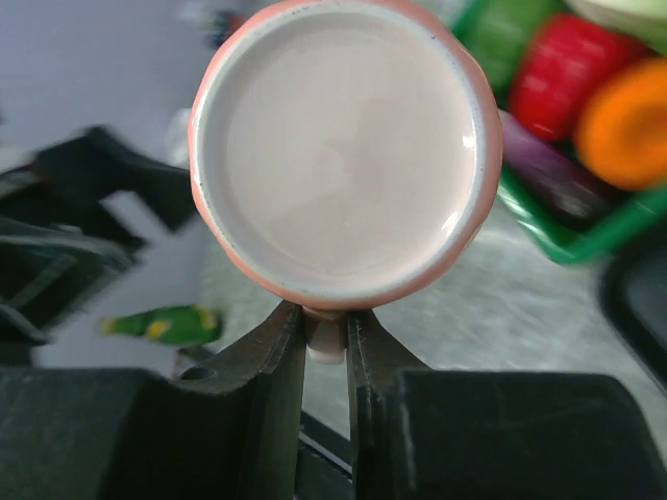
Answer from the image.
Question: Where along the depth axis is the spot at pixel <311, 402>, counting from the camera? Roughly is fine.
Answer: About 53 centimetres.

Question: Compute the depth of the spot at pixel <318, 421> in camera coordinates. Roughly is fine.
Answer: About 52 centimetres.

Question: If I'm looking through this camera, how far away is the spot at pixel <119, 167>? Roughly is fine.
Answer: About 30 centimetres.

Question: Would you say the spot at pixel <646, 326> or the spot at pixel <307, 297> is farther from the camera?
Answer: The spot at pixel <646, 326>.

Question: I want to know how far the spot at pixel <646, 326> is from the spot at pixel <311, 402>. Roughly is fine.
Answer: About 38 centimetres.

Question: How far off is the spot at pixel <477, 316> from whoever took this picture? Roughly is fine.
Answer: About 39 centimetres.

